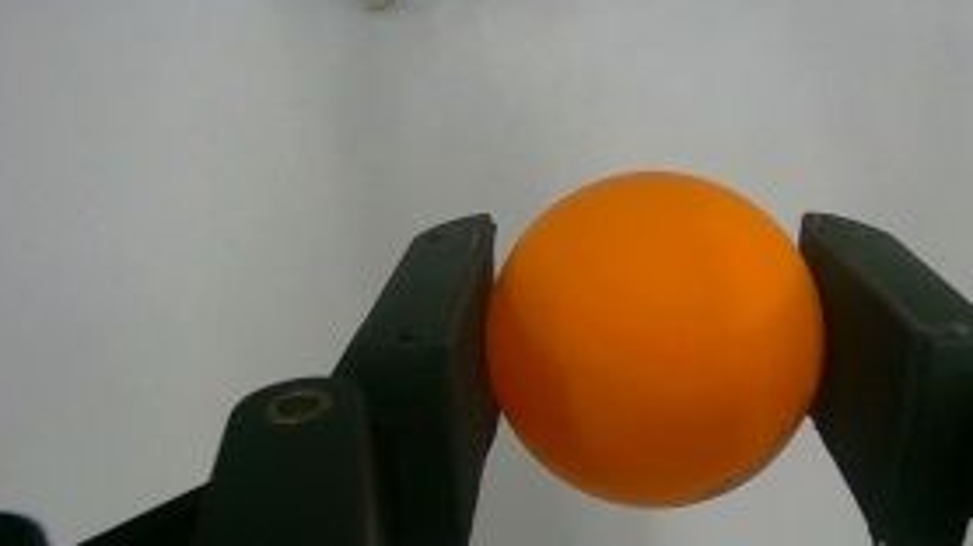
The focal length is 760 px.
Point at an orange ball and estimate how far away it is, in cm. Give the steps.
Position in the image: (652, 316)
Opposite edges: (537, 222), (772, 457)
Size in the image = √((772 − 537)² + (457 − 222)²) = 332 px
Physical size ≈ 4.1 cm
Distance from the camera = focal length × physical size / size in the image = 760 × 4.1 / 332 = 9.4 cm
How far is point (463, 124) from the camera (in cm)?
25.8
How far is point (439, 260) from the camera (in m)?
0.096
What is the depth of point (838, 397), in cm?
9.4
